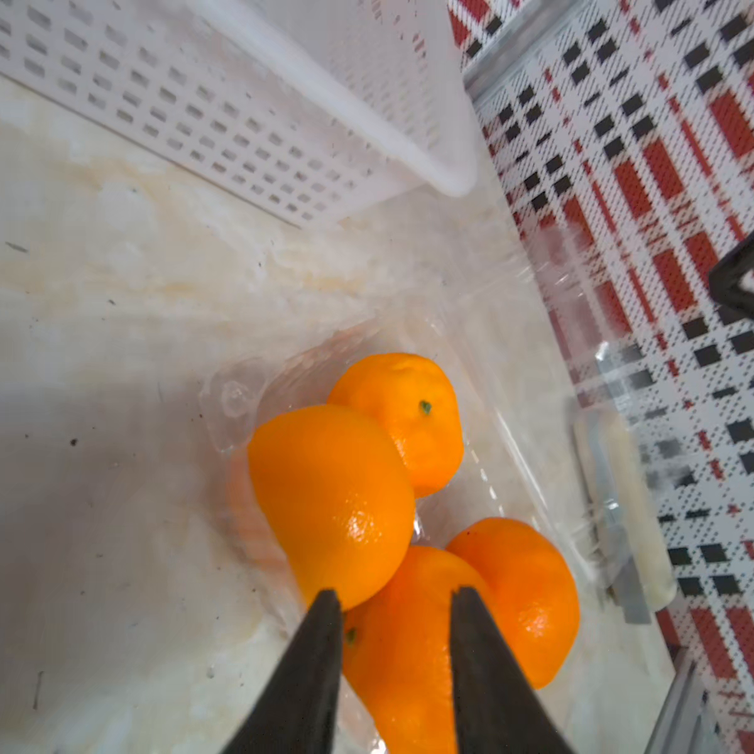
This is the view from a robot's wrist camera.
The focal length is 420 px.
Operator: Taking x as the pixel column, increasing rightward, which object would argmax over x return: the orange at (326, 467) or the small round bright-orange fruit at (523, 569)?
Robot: The small round bright-orange fruit.
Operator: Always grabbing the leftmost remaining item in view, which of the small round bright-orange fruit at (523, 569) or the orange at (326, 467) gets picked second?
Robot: The small round bright-orange fruit.
